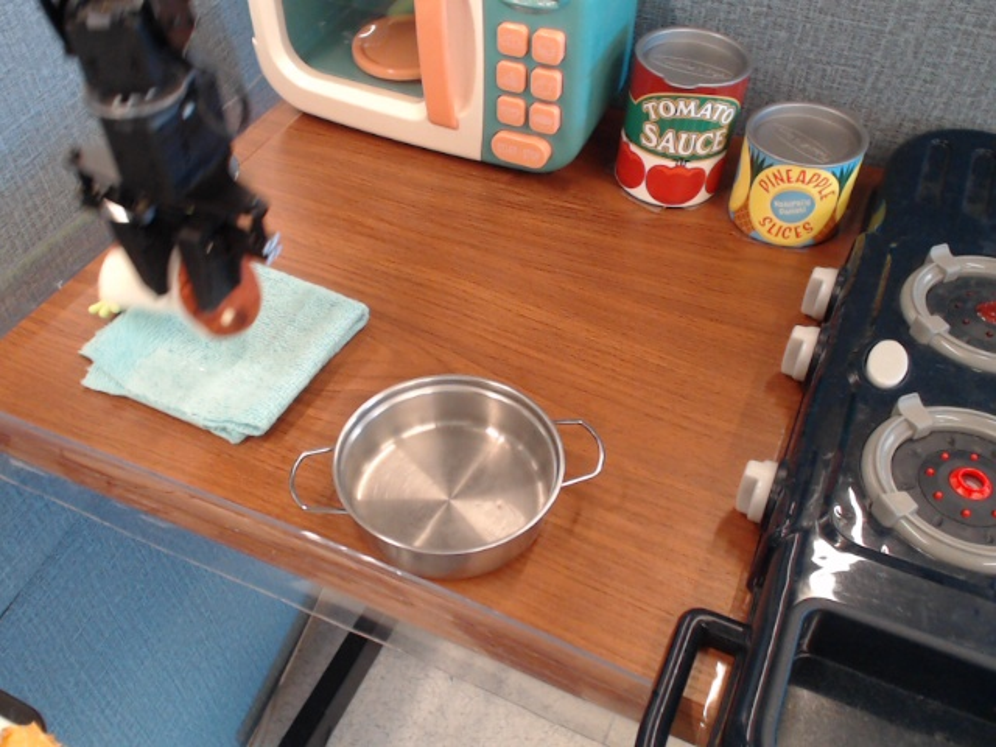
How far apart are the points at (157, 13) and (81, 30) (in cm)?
2.9
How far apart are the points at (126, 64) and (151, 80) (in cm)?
1.0
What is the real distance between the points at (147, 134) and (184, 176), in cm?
2.7
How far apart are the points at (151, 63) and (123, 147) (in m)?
0.04
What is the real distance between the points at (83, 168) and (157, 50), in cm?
8.0
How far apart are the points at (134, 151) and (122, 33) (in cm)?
5.2
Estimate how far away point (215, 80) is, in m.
0.41
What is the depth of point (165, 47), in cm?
37.3
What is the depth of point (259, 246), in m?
0.41
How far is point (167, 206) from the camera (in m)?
0.43
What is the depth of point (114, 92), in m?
0.37
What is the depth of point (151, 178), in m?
0.40
